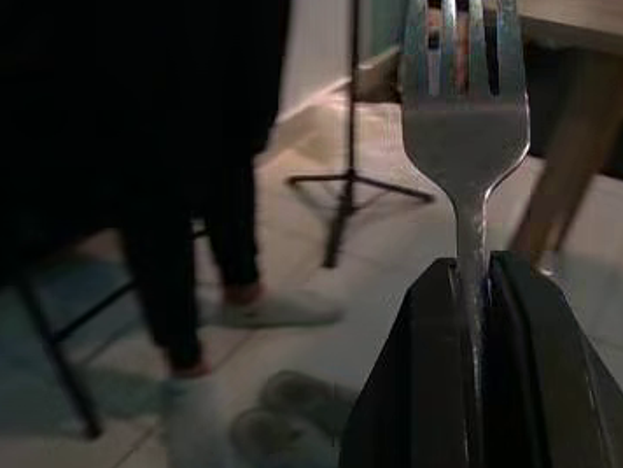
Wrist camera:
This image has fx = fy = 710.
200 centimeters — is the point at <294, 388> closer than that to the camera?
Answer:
yes
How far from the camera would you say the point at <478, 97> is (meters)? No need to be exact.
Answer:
The point at <478, 97> sits about 0.12 meters away.
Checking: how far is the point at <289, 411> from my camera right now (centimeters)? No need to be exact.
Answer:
The camera is 106 centimeters from the point at <289, 411>.
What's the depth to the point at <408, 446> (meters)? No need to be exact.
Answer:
Its depth is about 0.07 meters.
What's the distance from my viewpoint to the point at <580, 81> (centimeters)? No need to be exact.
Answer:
Roughly 73 centimeters from the viewpoint.
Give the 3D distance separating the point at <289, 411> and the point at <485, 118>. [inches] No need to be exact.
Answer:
It comes to 39 inches.
